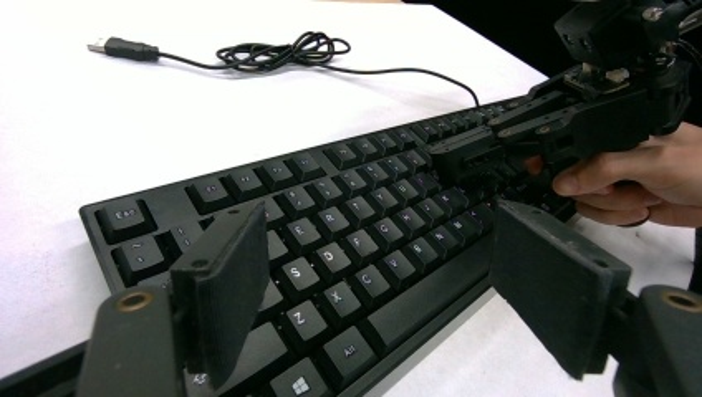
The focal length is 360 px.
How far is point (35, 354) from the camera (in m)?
0.13
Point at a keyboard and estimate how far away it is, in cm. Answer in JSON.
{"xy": [381, 242], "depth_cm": 18.9}
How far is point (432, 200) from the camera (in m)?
0.22
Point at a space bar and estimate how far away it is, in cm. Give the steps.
Position in the image: (401, 318)
Edge pixels: (422, 280), (442, 308)
Size in the image = √((442 − 422)² + (308 − 280)²) = 34 px
Physical size ≈ 1.6 cm
Depth = focal length × physical size ÷ size in the image = 360 × 1.6 ÷ 34 = 16.9 cm
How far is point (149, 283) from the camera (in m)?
0.14
